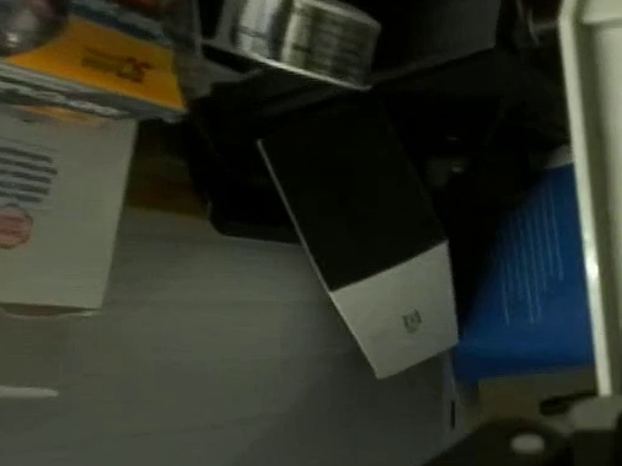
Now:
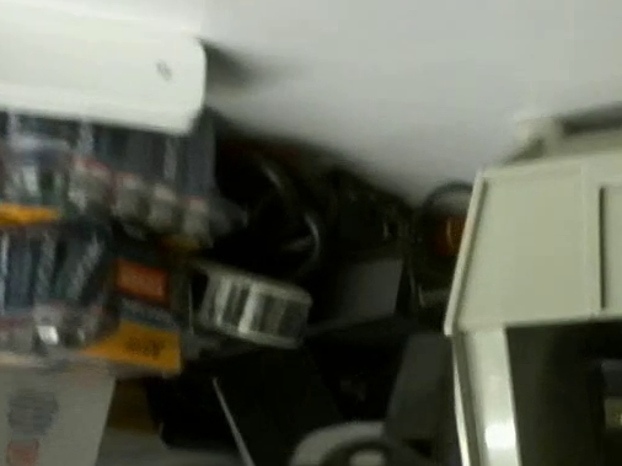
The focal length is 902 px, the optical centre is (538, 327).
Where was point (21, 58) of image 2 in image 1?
out of view
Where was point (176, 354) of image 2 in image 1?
[172, 83]
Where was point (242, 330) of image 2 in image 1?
[278, 63]
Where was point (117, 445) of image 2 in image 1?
[147, 226]
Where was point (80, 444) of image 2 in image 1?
[90, 219]
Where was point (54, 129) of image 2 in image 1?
out of view
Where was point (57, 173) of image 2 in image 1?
out of view
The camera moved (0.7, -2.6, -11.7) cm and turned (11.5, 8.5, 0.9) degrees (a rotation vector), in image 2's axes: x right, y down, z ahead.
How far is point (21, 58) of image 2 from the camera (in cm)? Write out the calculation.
Same point in image 1: out of view, so can't triangulate
Estimated depth ≈ 28.5 cm
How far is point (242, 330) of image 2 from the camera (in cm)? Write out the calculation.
Same point in image 1: (278, 63)
Lens distortion: small
With the camera's turn undone = (278, 63) rotated by (-11.5, -8.5, -0.9) degrees = (135, 247)
Shift in x = 135 - 242 = -107 px
Pixels from centre = 135 - 538 = -403 px
Depth = (focal length × move right - pixels from centre × move ahead) / shift = (902 × 0.7 - (-403) × (-11.7)) / (-107) = (631.4 - 4715.1) / (-107) = -4083.7 / (-107) = 38.2 cm
